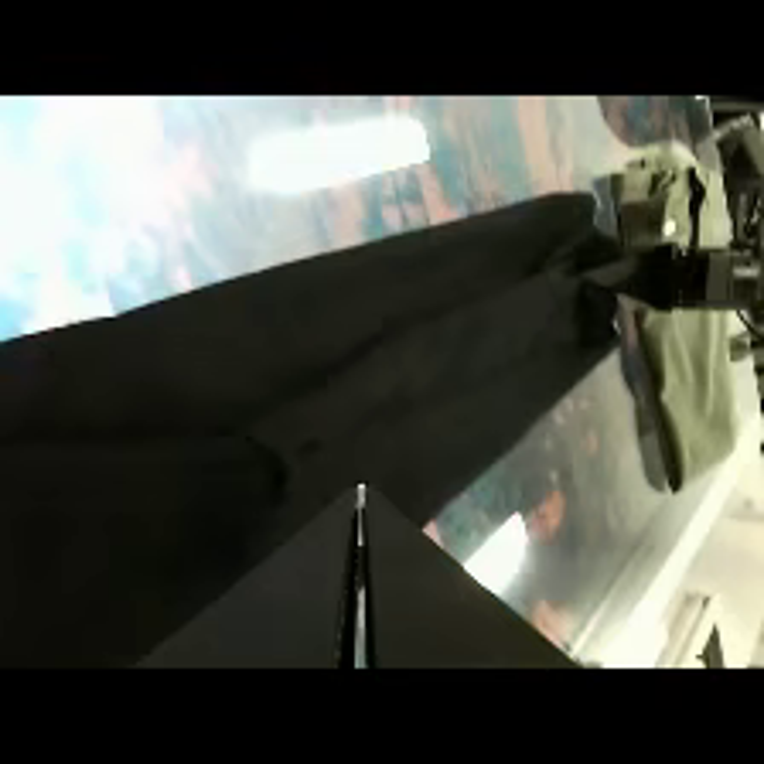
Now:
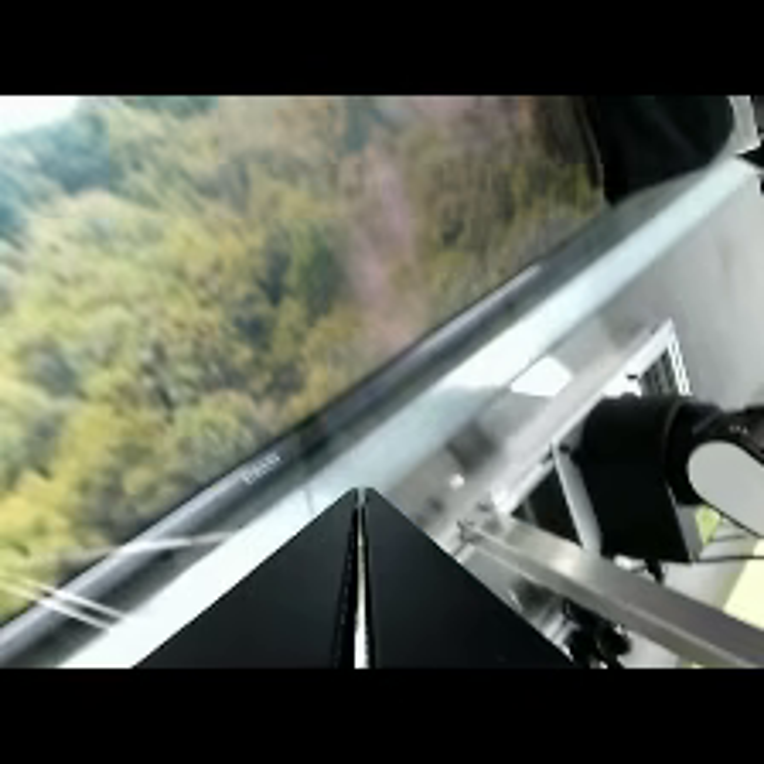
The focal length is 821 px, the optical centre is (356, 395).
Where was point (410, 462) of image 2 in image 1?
out of view
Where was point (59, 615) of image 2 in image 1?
out of view
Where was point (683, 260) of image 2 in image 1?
[721, 537]
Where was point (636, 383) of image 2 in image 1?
[699, 660]
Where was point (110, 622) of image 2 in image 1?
out of view
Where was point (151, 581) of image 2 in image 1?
out of view
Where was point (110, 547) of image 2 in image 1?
out of view
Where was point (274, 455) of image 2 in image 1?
out of view
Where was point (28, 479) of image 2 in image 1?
out of view
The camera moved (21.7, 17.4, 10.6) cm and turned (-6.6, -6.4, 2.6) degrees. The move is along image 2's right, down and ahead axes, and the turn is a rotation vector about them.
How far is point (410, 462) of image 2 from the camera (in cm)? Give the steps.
In image 1: out of view, so can't triangulate
Depth ≈ 55.1 cm
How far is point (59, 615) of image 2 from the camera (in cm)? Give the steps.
In image 1: out of view, so can't triangulate
Depth ≈ 39.0 cm
